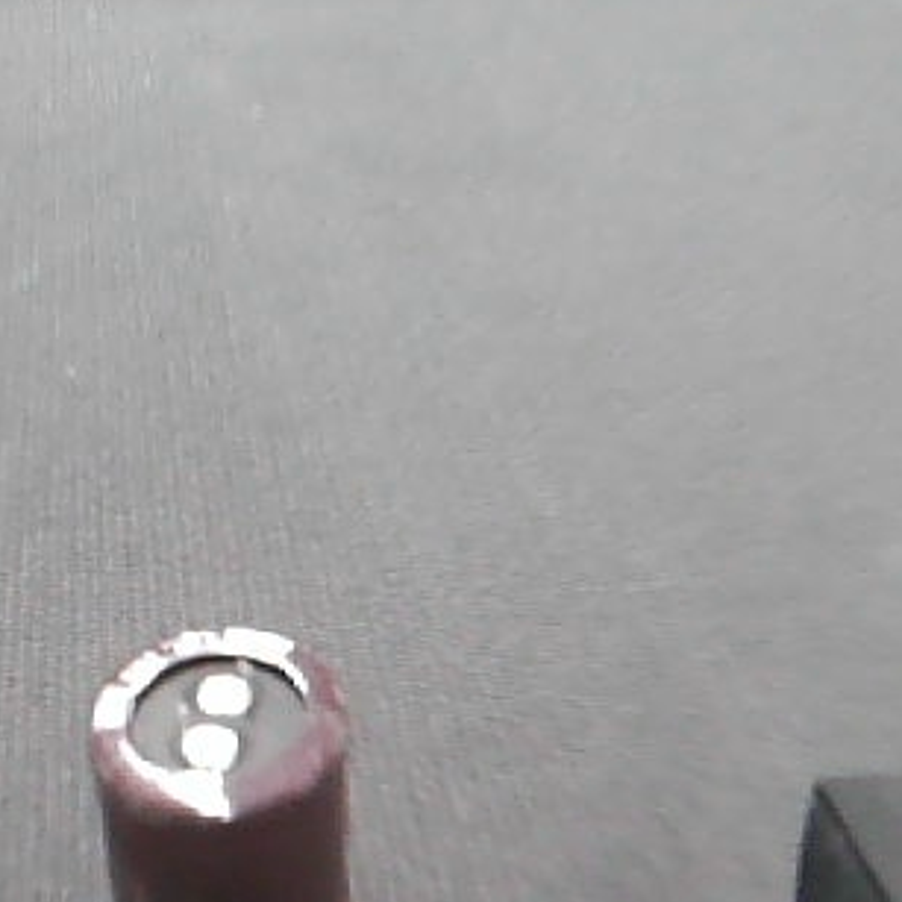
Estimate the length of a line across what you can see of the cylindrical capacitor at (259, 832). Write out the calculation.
Physical size ≈ 2.2 cm
Edge pixels: (107, 832), (345, 832)
Size in pixels = 345 - 107 = 238 px
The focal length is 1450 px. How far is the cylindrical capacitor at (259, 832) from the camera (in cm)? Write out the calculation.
Distance = focal length × physical size / size in pixels = 1450 × 2.2 / 238 = 13.4 cm
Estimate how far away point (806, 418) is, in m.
0.270
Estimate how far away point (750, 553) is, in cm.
23.4
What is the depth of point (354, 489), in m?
0.246
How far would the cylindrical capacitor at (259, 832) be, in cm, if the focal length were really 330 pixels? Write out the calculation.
Distance = focal length × physical size / size in pixels = 330 × 2.2 / 238 = 3.1 cm
